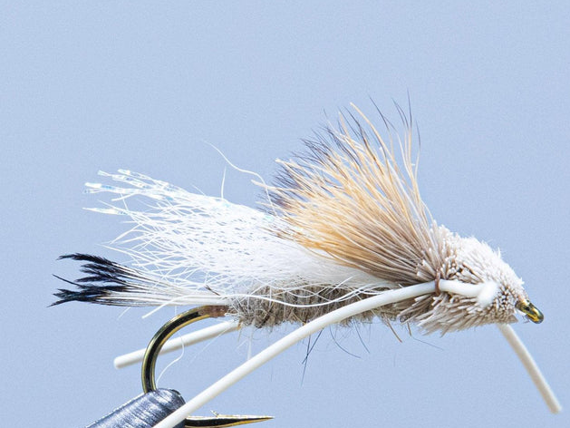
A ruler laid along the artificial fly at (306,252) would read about 3 centimeters.
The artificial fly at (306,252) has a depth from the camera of 7 centimeters.
